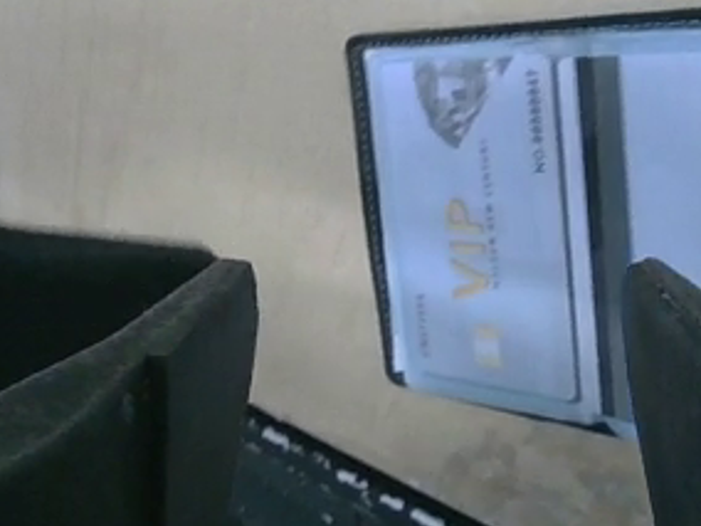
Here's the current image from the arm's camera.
- Suppose a fan blew on the white VIP credit card at pixel (x=470, y=164) from the side that faces away from the centre of the picture. Which way would it get pushed, right or left?
- Left.
- Would a gripper starting at the left edge of the image have less or more risk of hitting the white VIP credit card at pixel (x=470, y=164) than one at the right edge?
- Less.
